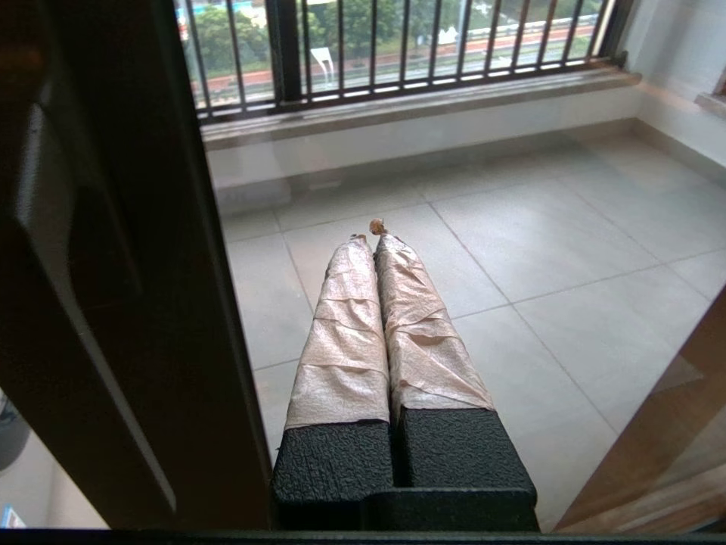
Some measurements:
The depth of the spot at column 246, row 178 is 207 cm.
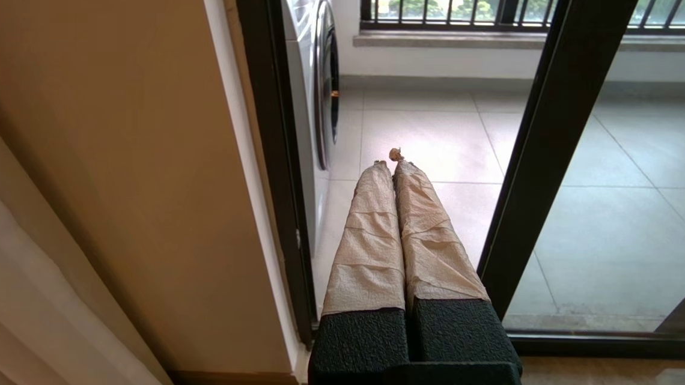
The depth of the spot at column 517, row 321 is 108 cm.
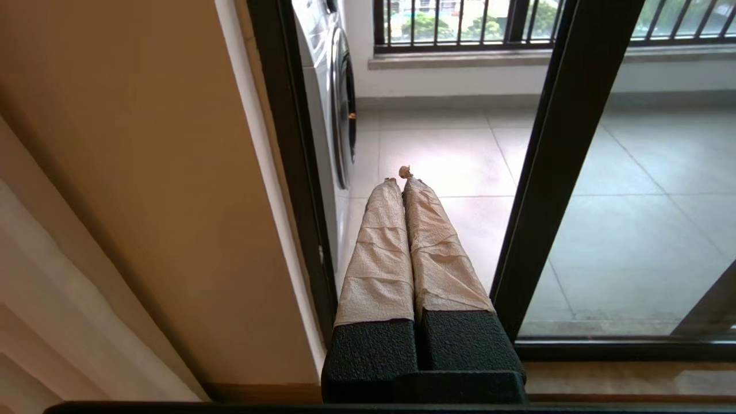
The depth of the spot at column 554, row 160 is 59 cm.
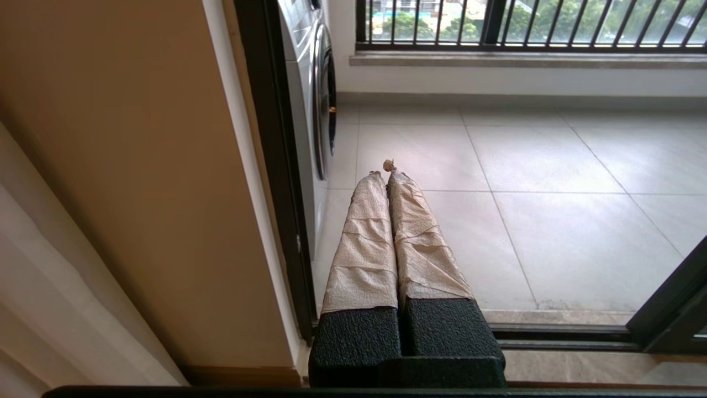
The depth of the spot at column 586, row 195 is 161 cm.
